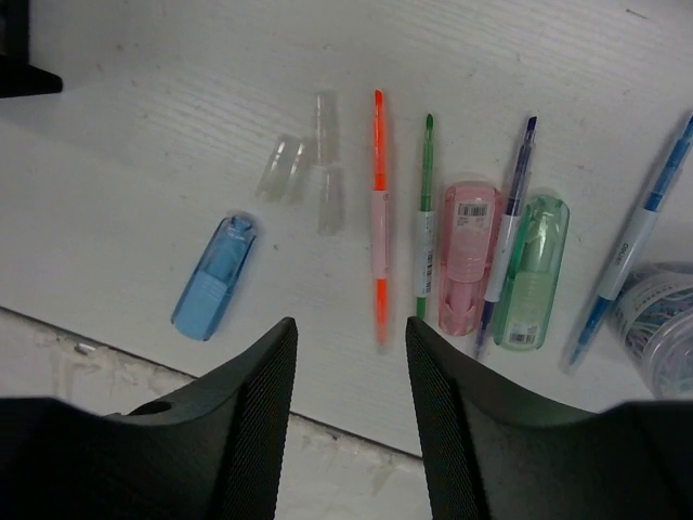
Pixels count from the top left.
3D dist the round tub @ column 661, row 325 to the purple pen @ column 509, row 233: 7.6 cm
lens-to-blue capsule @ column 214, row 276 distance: 23.7 cm
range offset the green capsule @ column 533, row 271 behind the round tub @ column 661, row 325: 3.0 cm
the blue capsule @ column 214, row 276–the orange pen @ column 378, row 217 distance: 9.7 cm
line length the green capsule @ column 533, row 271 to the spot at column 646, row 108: 8.7 cm
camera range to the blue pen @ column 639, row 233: 20.3 cm
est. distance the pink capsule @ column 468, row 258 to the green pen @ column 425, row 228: 2.7 cm
